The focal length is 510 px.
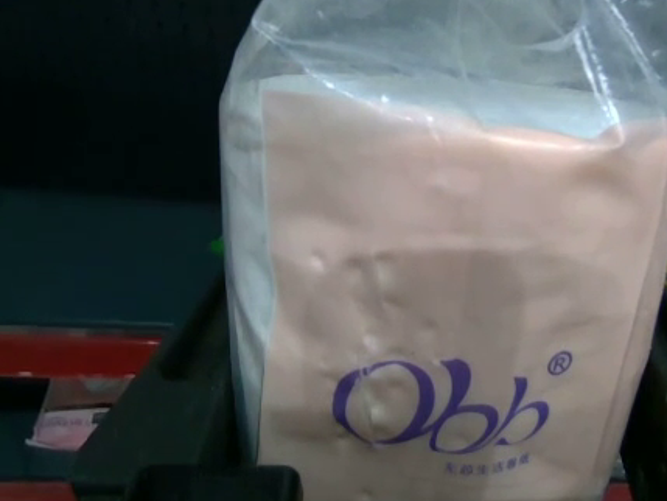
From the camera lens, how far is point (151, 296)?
42.3cm

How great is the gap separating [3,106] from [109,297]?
7.21 inches

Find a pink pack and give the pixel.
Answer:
(464, 199)

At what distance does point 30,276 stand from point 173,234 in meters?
0.110

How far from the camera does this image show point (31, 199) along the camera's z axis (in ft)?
1.576

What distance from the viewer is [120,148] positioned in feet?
1.540

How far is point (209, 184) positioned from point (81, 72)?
0.132 m

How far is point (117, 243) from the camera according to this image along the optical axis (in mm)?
456

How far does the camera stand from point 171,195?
494mm

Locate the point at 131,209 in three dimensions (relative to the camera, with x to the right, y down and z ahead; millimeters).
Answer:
(-181, -37, 483)

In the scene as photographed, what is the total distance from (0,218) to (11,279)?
0.070m

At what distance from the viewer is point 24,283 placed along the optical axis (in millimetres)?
424

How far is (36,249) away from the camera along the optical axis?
446 millimetres

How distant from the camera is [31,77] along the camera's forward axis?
436mm

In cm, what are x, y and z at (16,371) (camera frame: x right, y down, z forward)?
(-23.5, 9.0, 40.9)
